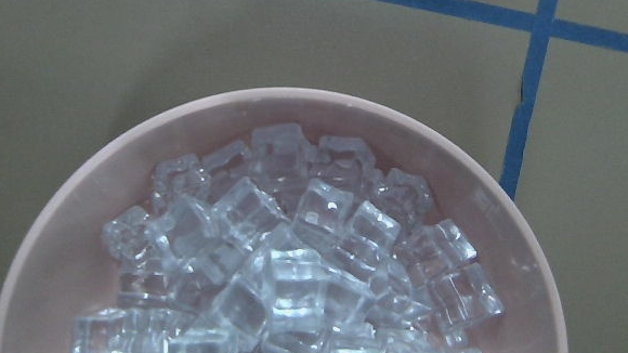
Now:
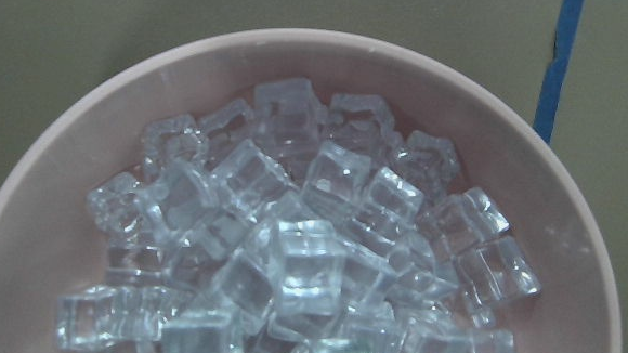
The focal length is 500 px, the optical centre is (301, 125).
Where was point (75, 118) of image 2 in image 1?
[99, 162]
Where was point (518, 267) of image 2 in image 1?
[485, 291]
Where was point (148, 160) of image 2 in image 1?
[157, 195]
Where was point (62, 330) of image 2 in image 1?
[77, 348]
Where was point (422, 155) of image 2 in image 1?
[399, 190]
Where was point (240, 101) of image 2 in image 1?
[239, 142]
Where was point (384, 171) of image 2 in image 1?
[366, 205]
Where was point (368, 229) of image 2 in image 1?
[352, 256]
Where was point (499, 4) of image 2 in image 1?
[471, 54]
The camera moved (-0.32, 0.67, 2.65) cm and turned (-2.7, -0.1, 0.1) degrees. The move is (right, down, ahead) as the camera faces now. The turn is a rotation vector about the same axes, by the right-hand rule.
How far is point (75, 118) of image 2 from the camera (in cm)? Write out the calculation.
Match in image 1: (99, 162)
Lens distortion: small
Without the rotation = (99, 162) rotated by (2.7, 0.1, -0.1) degrees = (101, 139)
Shift in x = 101 − 75 = 26 px
Pixels from centre = 101 − 301 = -200 px
Depth = (focal length × move right − pixels from centre × move ahead) ÷ shift = (500 × (-0.32) − (-200) × 2.65) ÷ 26 = (-160 − (-530)) ÷ 26 = 370 ÷ 26 = 14.2 cm
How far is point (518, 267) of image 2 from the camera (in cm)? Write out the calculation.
Match in image 1: (485, 291)
Lens distortion: small
Without the rotation = (485, 291) rotated by (2.7, 0.1, -0.1) degrees = (484, 265)
Shift in x = 484 − 518 = -34 px
Pixels from centre = 484 − 301 = 183 px
Depth = (focal length × move right − pixels from centre × move ahead) ÷ shift = (500 × (-0.32) − 183 × 2.65) ÷ (-34) = (-160 − 484.95) ÷ (-34) = -644.95 ÷ (-34) = 19.0 cm
